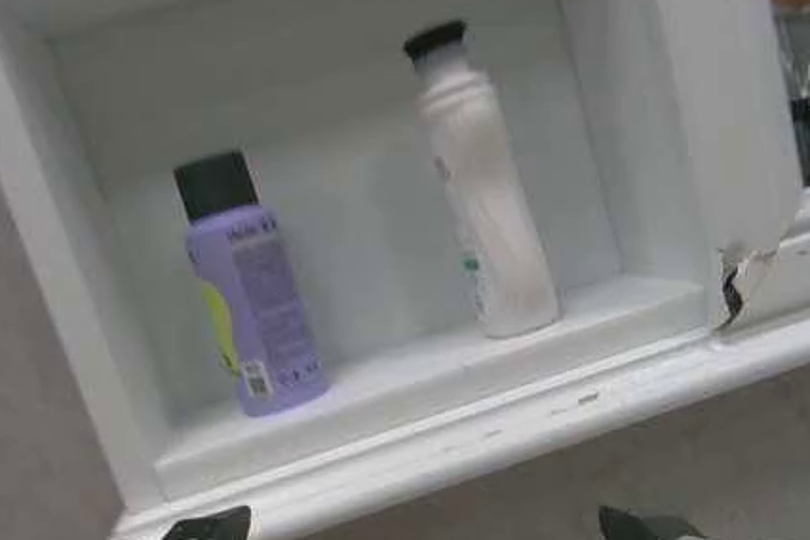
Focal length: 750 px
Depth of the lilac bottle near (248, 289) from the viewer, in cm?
33.4 centimetres
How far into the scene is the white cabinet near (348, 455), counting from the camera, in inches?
12.7 inches
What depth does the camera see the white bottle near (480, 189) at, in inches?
13.7 inches
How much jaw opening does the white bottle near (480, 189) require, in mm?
34 millimetres
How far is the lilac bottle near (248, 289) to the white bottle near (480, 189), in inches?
4.6 inches
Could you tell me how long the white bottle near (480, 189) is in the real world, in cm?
14.6 centimetres
